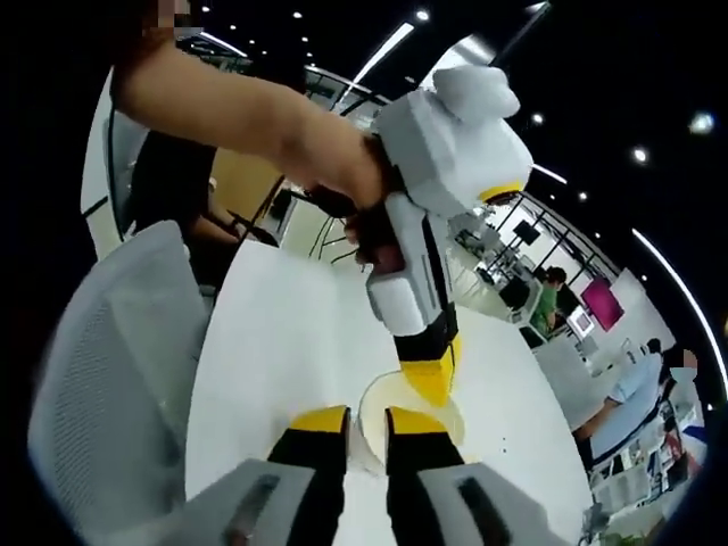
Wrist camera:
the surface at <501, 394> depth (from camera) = 54.4 cm
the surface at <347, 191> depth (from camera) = 11.8 cm
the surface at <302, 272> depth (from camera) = 51.2 cm
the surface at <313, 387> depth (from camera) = 32.9 cm
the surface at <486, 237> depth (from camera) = 462.2 cm
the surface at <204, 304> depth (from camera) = 31.2 cm
